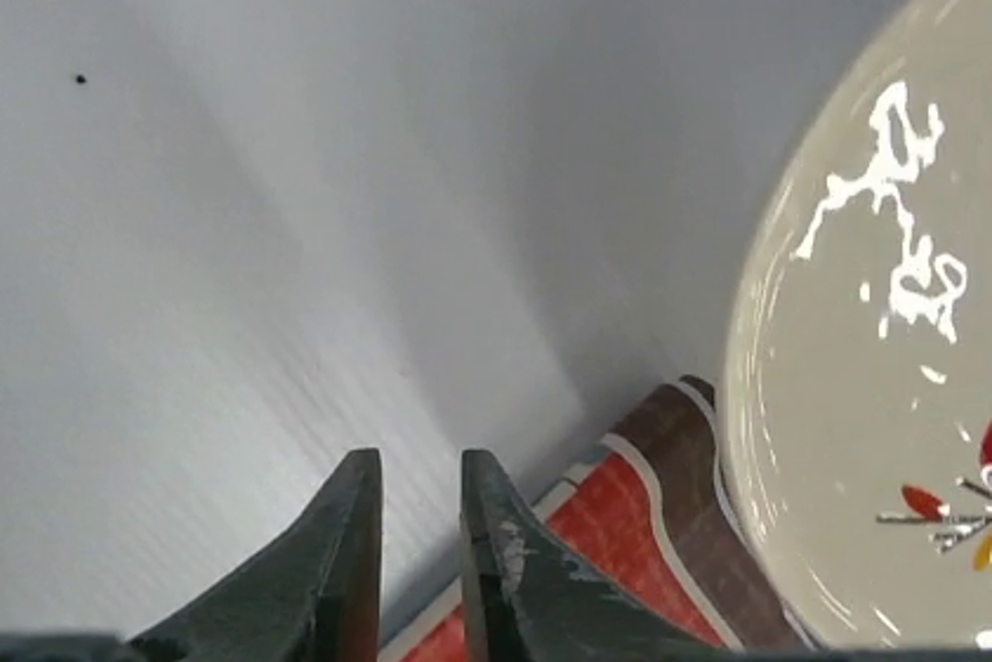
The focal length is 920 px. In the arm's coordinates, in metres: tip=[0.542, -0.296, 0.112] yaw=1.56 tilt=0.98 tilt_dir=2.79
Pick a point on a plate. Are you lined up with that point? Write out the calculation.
Plate: at (948, 404)
Spot straight below the gripper: (261, 430)
Gap right in the image ≈ 0.125 m
Gap up in the image ≈ 0.006 m
Image right, in the arm's axes = (cos(yaw), sin(yaw)) = (cos(1.56), sin(1.56)) = (0.011, 1.000)
Image up, in the arm's axes = (-sin(yaw), cos(yaw)) = (-1.000, 0.011)
Move = gap right · image right + gap up · image up = 0.125 · (0.011, 1.000) + 0.006 · (-1.000, 0.011) = (-0.005, 0.125) m
Goal = tip + move = (0.542, -0.296) + (-0.005, 0.125) = (0.537, -0.171) m
Length of the move = √((-0.005)² + 0.125²) = 0.125 m
Lined up (within 0.02 m)? 0.125 ≥ 0.02, so no
